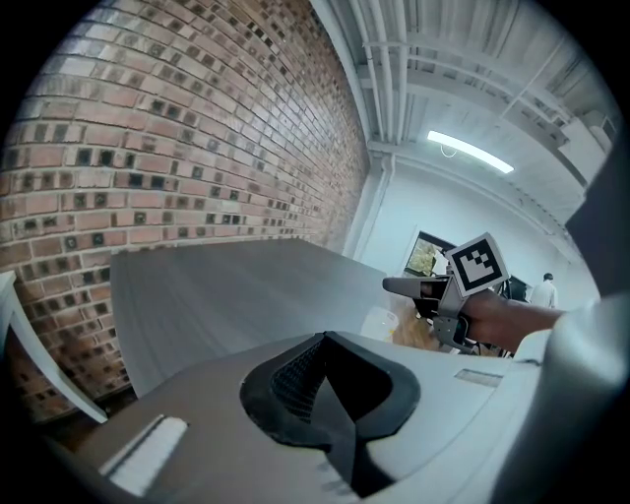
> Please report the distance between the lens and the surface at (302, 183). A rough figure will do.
It's about 1.06 meters away.
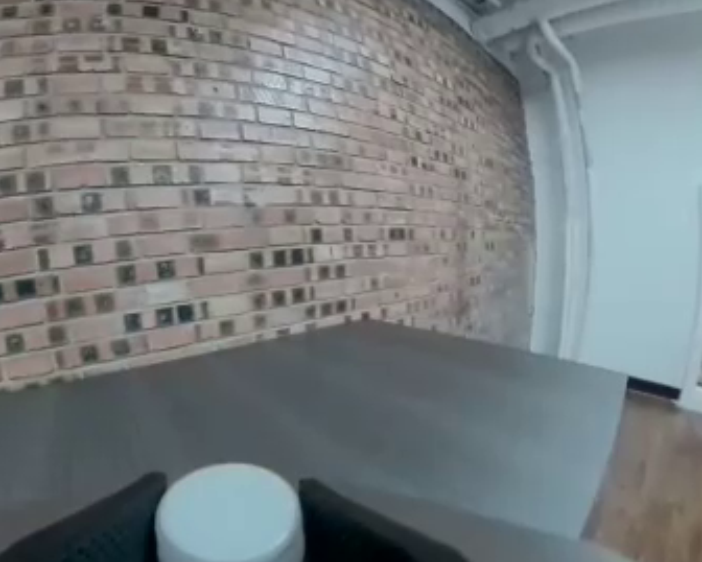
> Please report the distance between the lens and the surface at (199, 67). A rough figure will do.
It's about 0.72 meters away.
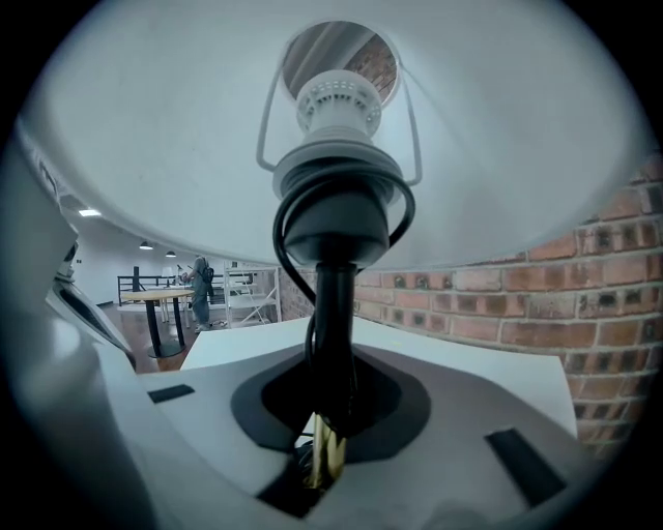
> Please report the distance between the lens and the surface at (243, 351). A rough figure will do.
It's about 0.35 meters away.
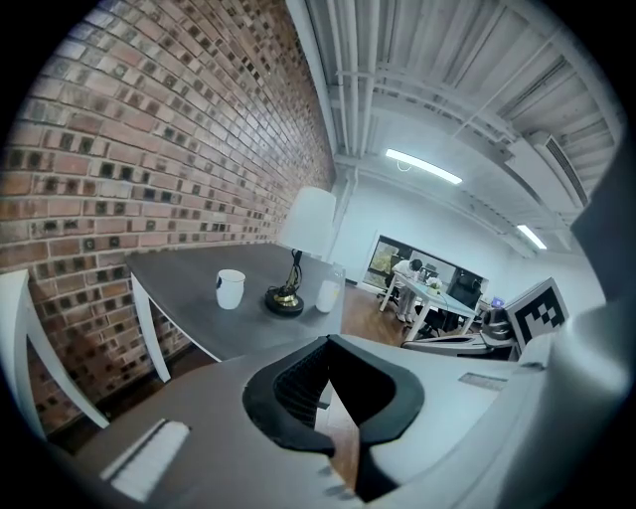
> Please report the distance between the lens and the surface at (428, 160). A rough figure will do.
It's about 2.06 meters away.
